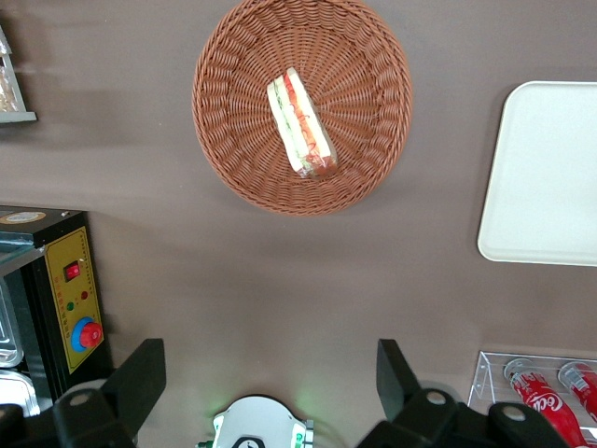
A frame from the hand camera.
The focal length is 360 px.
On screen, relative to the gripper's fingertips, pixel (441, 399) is lower.
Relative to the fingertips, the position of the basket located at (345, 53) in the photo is higher.
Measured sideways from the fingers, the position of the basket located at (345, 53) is 0.075 m to the right.
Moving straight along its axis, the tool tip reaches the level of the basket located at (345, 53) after 0.374 m.
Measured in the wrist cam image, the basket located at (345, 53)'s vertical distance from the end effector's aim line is 0.234 m up.
